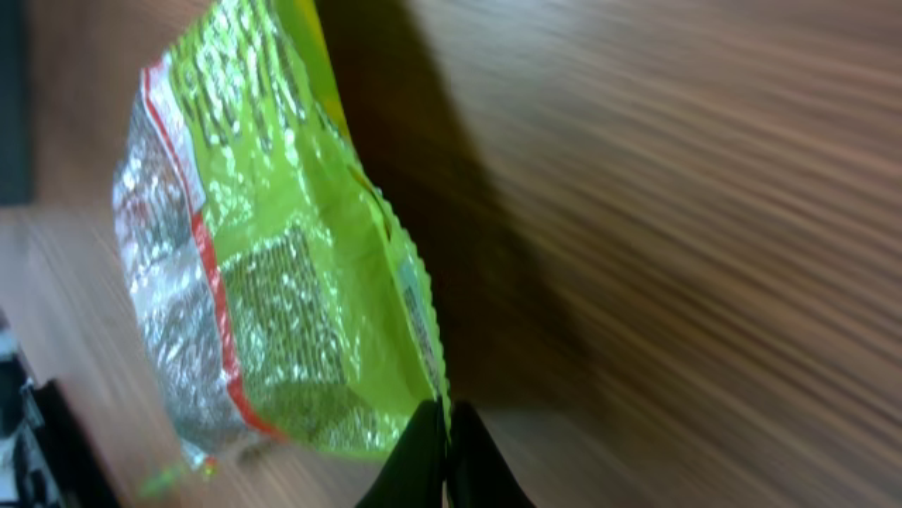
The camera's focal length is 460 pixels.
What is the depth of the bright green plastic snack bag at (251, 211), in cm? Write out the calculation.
True size ≈ 12.6 cm
Edges: (189, 28), (334, 451)
Size in the image = √((334 - 189)² + (451 - 28)²) = 447 px
Depth = focal length × true size / size in the image = 460 × 12.6 / 447 = 13.0 cm
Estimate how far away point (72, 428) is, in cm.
38.0
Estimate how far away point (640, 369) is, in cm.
9.2
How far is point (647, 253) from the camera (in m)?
0.088
